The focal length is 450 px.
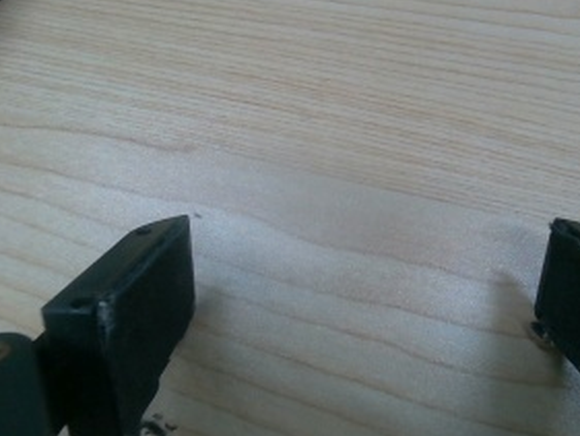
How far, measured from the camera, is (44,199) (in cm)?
12.3

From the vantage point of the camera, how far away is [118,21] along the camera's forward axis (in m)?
0.155

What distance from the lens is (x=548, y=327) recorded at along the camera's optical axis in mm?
91

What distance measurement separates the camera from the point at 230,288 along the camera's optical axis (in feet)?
0.352

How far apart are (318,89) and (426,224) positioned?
53 millimetres

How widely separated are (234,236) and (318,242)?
0.070 ft

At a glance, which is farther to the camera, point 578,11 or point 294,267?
point 578,11

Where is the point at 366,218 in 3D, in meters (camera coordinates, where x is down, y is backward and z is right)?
(0.000, -0.114, 0.020)

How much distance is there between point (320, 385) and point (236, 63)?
0.328ft

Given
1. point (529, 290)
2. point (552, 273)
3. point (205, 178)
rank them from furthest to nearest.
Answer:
point (205, 178), point (529, 290), point (552, 273)

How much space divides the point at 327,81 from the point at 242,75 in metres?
0.026

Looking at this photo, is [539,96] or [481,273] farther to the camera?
[539,96]

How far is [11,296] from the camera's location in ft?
0.360

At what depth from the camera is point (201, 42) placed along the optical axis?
148 millimetres

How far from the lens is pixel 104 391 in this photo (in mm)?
64

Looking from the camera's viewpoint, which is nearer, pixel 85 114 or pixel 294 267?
pixel 294 267

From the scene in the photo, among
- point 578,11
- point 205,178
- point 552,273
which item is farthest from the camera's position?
point 578,11

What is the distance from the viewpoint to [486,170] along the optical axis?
0.390 ft

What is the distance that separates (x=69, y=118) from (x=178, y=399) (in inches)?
3.46

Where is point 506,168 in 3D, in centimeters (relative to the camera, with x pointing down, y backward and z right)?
(-1.4, -11.9, 5.9)

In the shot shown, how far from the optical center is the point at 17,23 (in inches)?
6.18

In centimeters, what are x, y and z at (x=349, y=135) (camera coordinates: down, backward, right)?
(-2.3, -12.7, 1.7)

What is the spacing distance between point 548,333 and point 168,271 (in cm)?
8.0
